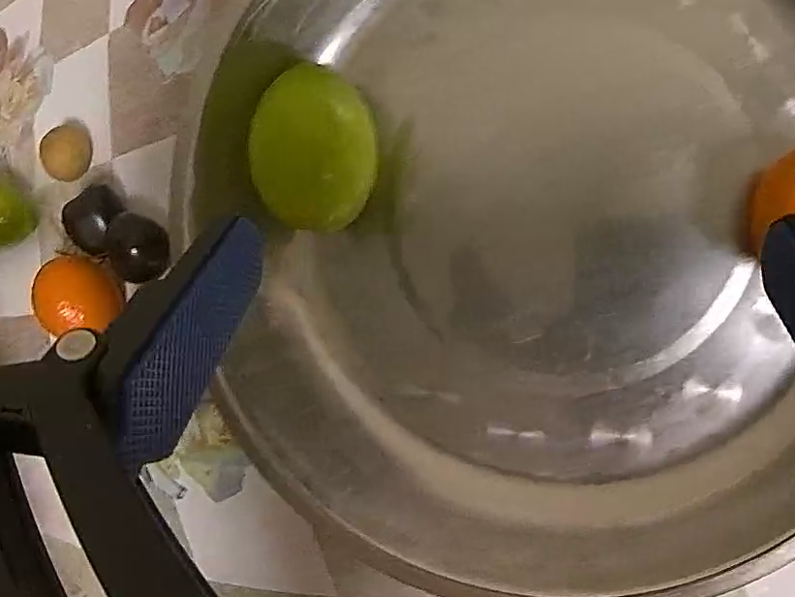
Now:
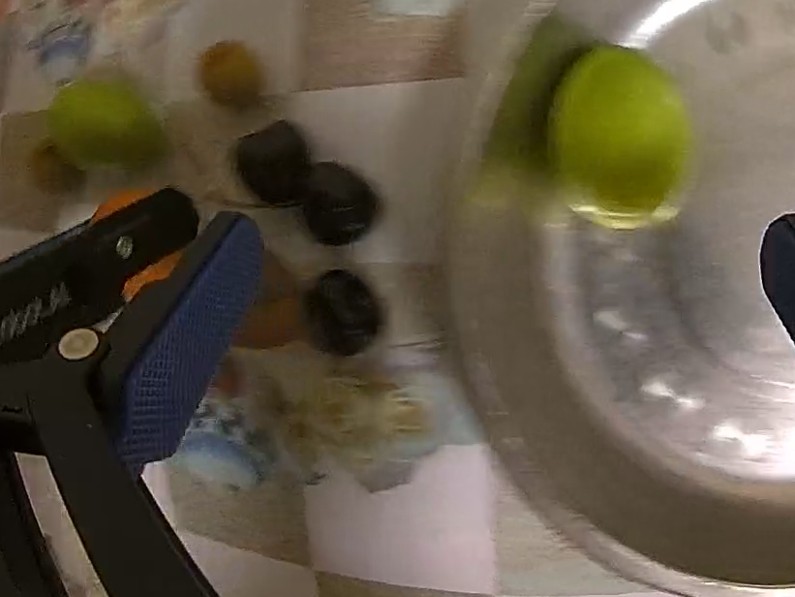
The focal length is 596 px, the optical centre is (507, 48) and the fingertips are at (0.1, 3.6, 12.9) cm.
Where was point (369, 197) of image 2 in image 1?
[164, 237]
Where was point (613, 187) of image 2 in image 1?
[293, 198]
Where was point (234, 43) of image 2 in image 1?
[65, 126]
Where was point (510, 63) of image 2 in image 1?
[204, 103]
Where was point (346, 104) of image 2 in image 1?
[146, 160]
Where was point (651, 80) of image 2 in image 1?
[315, 90]
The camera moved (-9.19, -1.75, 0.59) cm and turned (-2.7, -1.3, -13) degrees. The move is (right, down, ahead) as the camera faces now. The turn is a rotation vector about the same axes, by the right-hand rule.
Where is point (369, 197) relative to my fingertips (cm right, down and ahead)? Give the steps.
Same point in image 1: (164, 237)
Lens distortion: too large to triangulate
Depth: about 18.1 cm
Right of the camera: about -4.4 cm
Down from the camera: about 4.7 cm
From the fingertips = (right, down, depth) - fingertips = (-4.4, 4.7, 18.1) - (0.1, 3.6, 12.9) = (-4.5, 1.1, 5.2) cm
Would closing now pinch that exact spot? no
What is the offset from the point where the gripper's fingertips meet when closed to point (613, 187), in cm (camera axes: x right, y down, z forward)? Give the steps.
Same point in image 1: (293, 198)
Lens distortion: significant, but it mostly cancels in the depth
Corrected for the turn = (293, 198) rotated by (2.7, 1.3, 13) degrees = (285, 118)
Shift in x = 285 - 613 = -328 px
Pixels from centre = 285 - 507 = -222 px
Depth = (focal length * move right - pixels from centre * move ahead) / shift = (596 * (-9.19) - (-222) * 0.59) / (-328) = (-5477.24 - (-130.98)) / (-328) = -5346.26 / (-328) = 16.3 cm
Right of the camera = (x - centre x) * depth / focal length = (613 - 507) * 16.3 / 596 = 2.9 cm
Down from the camera = (y - centre y) * depth / focal length = (187 - 48) * 16.3 / 596 = 3.8 cm
From the fingertips = (right, down, depth) - fingertips = (2.9, 3.8, 16.3) - (0.1, 3.6, 12.9) = (2.8, 0.2, 3.4) cm
Would closing now pinch that exact spot? no
